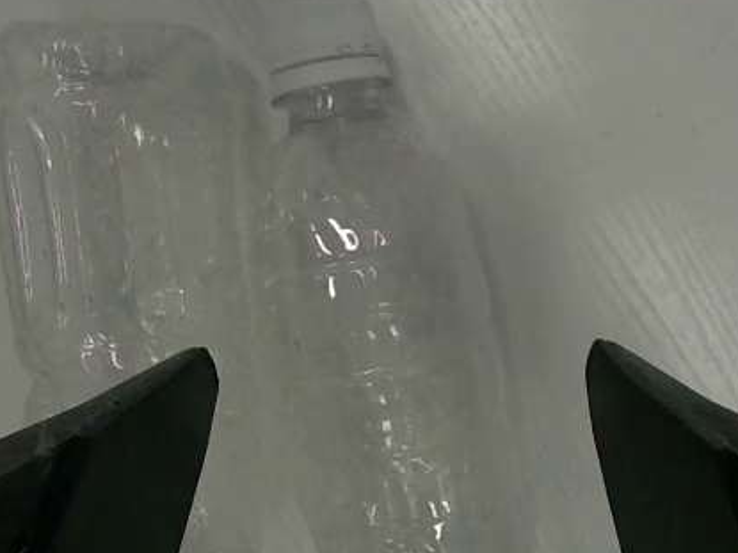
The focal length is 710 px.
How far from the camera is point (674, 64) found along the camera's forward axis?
201mm

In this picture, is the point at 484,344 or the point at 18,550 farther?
the point at 484,344

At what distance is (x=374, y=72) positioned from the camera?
182 mm

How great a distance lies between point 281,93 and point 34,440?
11.9 cm

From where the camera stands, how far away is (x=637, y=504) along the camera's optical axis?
0.110m

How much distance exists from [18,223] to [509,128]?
0.550 ft

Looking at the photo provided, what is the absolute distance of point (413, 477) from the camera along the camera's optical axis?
0.221 metres

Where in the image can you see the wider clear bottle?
(102, 244)

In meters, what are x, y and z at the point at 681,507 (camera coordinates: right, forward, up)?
(0.041, 0.090, -0.031)

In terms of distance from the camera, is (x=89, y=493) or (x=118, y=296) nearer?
(x=89, y=493)

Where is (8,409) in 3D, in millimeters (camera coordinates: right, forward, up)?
(-129, 262, -48)

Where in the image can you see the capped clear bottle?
[376, 331]

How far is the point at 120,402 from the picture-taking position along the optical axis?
11.1cm

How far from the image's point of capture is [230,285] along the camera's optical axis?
0.232 m

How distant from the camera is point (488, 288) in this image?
219mm

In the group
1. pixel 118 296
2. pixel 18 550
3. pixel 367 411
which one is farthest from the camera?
pixel 118 296

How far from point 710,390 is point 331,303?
0.124 meters

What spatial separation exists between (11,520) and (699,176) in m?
0.196

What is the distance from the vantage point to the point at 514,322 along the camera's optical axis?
0.221 meters
